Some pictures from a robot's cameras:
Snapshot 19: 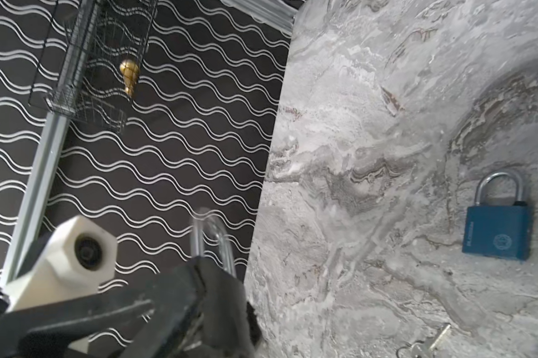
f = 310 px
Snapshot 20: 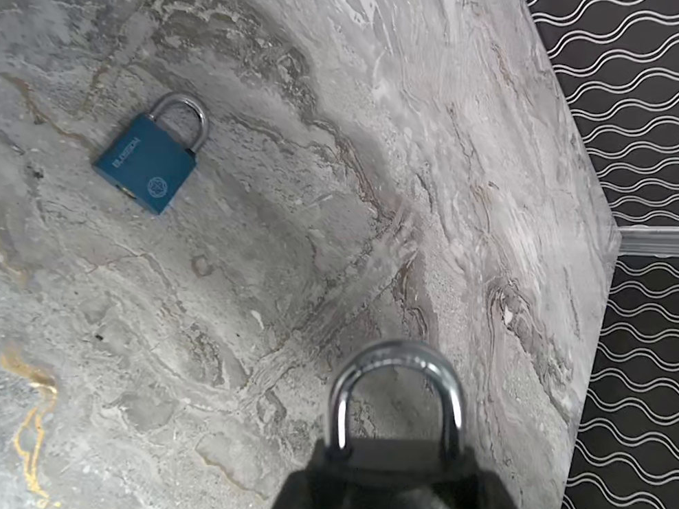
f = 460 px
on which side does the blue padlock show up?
left
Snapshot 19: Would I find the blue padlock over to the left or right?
right
